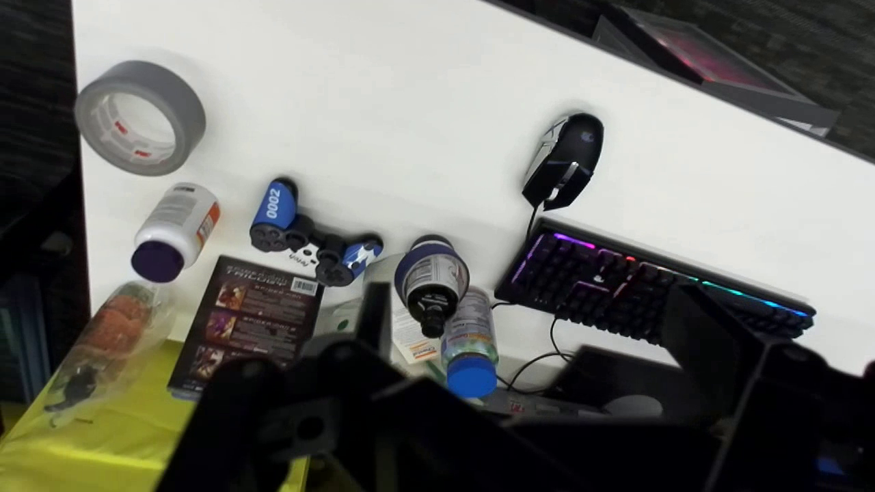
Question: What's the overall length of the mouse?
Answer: approx. 4.4 inches

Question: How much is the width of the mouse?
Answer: approx. 2.5 inches

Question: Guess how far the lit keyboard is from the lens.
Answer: approx. 25.7 inches

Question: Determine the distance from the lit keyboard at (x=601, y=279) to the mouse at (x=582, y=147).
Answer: approx. 8.3 inches

